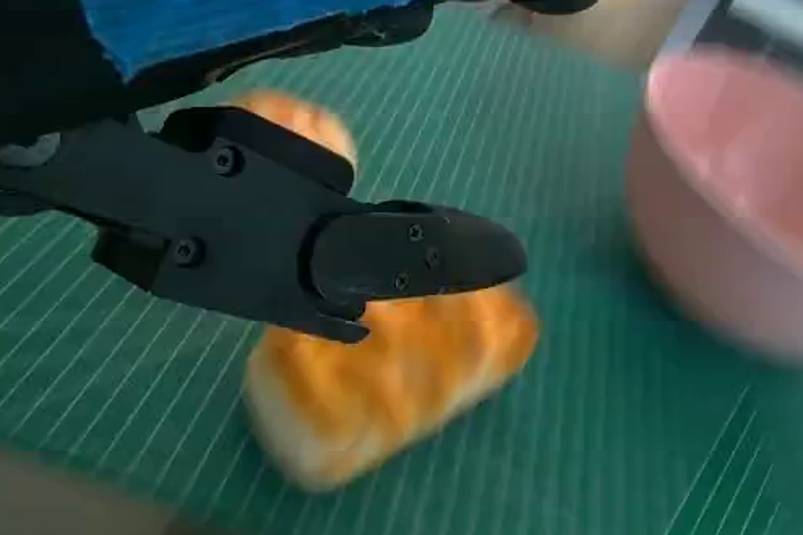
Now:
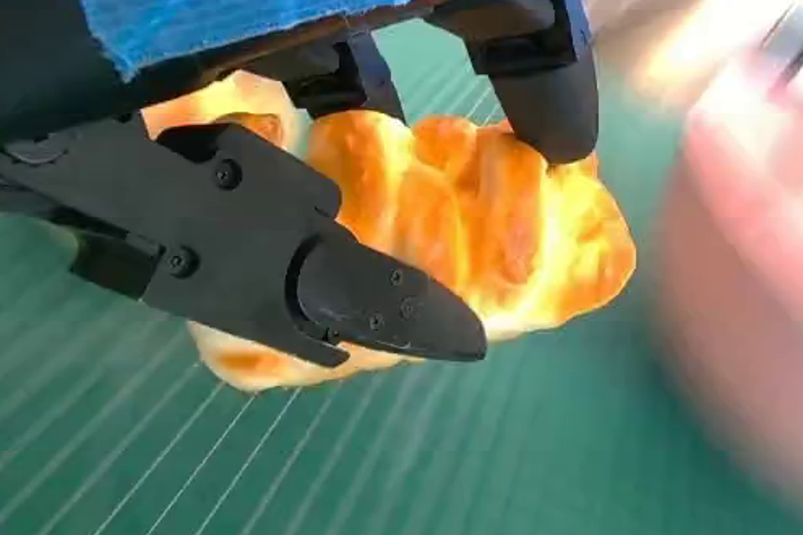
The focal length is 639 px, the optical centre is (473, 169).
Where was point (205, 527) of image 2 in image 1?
hidden
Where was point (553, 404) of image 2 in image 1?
[565, 307]
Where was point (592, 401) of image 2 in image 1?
[591, 301]
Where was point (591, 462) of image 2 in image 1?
[596, 342]
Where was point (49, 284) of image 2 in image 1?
hidden
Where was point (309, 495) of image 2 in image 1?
hidden
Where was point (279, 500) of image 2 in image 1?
hidden
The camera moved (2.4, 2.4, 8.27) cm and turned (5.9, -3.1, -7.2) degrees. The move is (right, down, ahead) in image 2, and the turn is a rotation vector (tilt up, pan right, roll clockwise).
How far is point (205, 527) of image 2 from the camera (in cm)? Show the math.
Same point in image 1: hidden, so can't triangulate
Estimated depth: about 15.7 cm
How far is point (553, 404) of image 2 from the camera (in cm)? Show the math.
Same point in image 1: (565, 307)
Lens distortion: small
Corrected for the turn = (565, 307) rotated by (-5.9, 3.1, 7.2) degrees = (581, 392)
Parallax in x = 581 - 553 = 28 px
Pixels from centre = 581 - 473 = 108 px
Depth = (focal length * move right - pixels from centre * move ahead) / parallax = (639 * 2.4 - 108 * 8.27) / 28 = (1533.6 - 893.16) / 28 = 640.44 / 28 = 22.9 cm
